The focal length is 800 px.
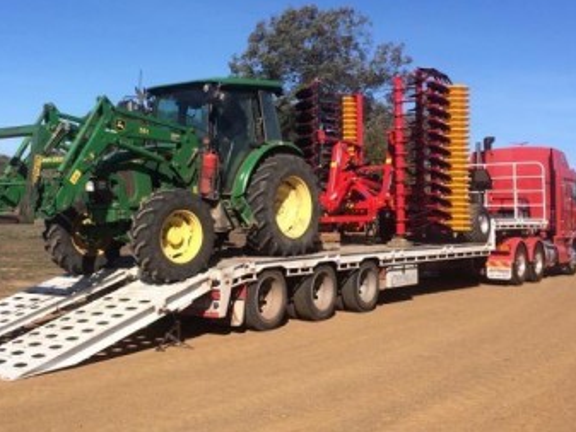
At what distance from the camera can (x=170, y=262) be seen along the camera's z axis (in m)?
8.93

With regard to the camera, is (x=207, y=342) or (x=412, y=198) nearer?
(x=207, y=342)

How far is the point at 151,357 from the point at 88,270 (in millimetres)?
2635

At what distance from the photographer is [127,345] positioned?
9038mm

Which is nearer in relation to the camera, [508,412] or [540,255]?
[508,412]

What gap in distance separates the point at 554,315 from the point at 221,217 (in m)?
5.06

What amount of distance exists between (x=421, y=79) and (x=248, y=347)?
682 cm

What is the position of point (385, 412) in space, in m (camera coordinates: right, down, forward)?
(0.73, 1.47, 6.10)

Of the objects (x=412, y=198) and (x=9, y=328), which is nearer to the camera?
(x=9, y=328)

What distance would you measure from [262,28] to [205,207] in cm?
2142

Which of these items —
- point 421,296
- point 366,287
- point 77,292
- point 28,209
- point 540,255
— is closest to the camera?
point 28,209

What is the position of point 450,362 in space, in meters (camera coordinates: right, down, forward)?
(1.59, 1.44, 7.97)

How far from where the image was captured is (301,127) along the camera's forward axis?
14.0 metres

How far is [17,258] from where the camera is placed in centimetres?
2359

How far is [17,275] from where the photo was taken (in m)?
17.9

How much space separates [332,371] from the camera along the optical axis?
24.9 ft

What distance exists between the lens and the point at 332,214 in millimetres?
13155

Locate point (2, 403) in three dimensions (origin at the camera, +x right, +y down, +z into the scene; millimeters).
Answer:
(-2267, 1492, 6339)

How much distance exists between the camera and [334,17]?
1154 inches

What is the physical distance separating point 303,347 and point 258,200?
2.20m

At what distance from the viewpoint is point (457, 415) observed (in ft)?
19.7

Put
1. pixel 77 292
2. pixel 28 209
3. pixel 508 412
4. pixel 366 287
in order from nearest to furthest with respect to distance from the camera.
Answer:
1. pixel 508 412
2. pixel 28 209
3. pixel 77 292
4. pixel 366 287

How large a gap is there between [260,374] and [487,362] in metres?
2.28
